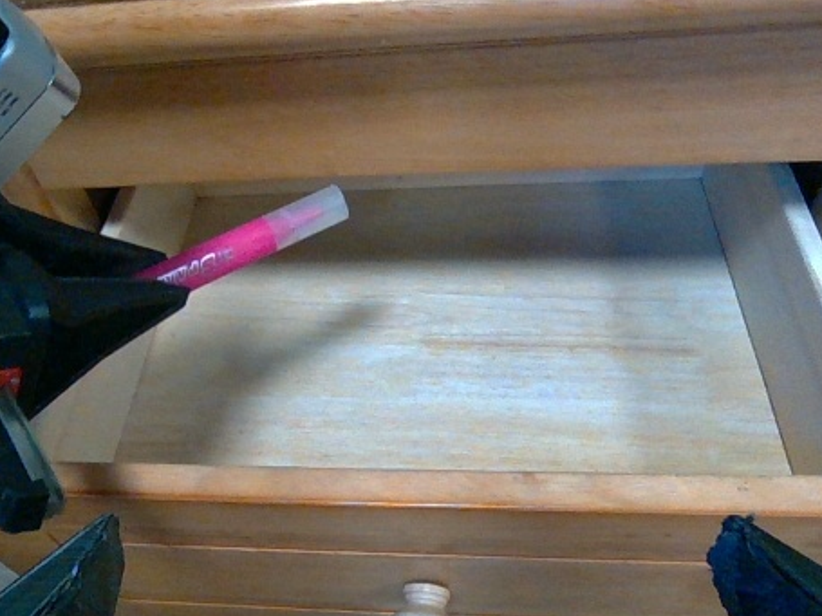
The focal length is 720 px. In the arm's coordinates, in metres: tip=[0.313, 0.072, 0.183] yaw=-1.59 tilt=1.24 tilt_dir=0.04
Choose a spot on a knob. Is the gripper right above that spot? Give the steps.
Knob: at (425, 613)
Going straight down, the gripper lands: below the picture
Offset right in the picture ≈ -0.003 m
Offset up in the picture ≈ 0.060 m
Picture right, in the arm's axes = (cos(yaw), sin(yaw)) = (cos(-1.59), sin(-1.59)) = (-0.019, -1.000)
Picture up, in the arm's axes = (-sin(yaw), cos(yaw)) = (1.000, -0.019)
Move = offset right * picture right + offset up * picture up = -0.003 * (-0.019, -1.000) + 0.060 * (1.000, -0.019) = (0.060, 0.002) m
New position = tip + move = (0.313, 0.072) + (0.060, 0.002) = (0.373, 0.074) m
Length of the move = sqrt(0.060^2 + 0.002^2) = 0.060 m
Lined up (within 0.02 m)? 0.060 >= 0.02, so no
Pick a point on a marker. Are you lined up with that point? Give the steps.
Marker: at (246, 241)
Going straight down, the gripper lands: below the picture
Offset right in the picture ≈ -0.064 m
Offset up in the picture ≈ 0.185 m
Picture right, in the arm's axes = (cos(yaw), sin(yaw)) = (cos(-1.59), sin(-1.59)) = (-0.019, -1.000)
Picture up, in the arm's axes = (-sin(yaw), cos(yaw)) = (1.000, -0.019)
Move = offset right * picture right + offset up * picture up = -0.064 * (-0.019, -1.000) + 0.185 * (1.000, -0.019) = (0.186, 0.060) m
New position = tip + move = (0.313, 0.072) + (0.186, 0.060) = (0.499, 0.132) m
Length of the move = sqrt(0.186^2 + 0.060^2) = 0.195 m
Lined up (within 0.02 m)? 0.195 >= 0.02, so no
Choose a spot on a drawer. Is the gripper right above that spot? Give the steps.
Drawer: at (490, 373)
Going straight down, the gripper lands: below the picture
Offset right in the picture ≈ 0.038 m
Offset up in the picture ≈ 0.204 m
Picture right, in the arm's axes = (cos(yaw), sin(yaw)) = (cos(-1.59), sin(-1.59)) = (-0.019, -1.000)
Picture up, in the arm's axes = (-sin(yaw), cos(yaw)) = (1.000, -0.019)
Move = offset right * picture right + offset up * picture up = 0.038 * (-0.019, -1.000) + 0.204 * (1.000, -0.019) = (0.203, -0.042) m
New position = tip + move = (0.313, 0.072) + (0.203, -0.042) = (0.516, 0.030) m
Length of the move = sqrt(0.203^2 + (-0.042)^2) = 0.207 m
Lined up (within 0.02 m)? 0.207 >= 0.02, so no
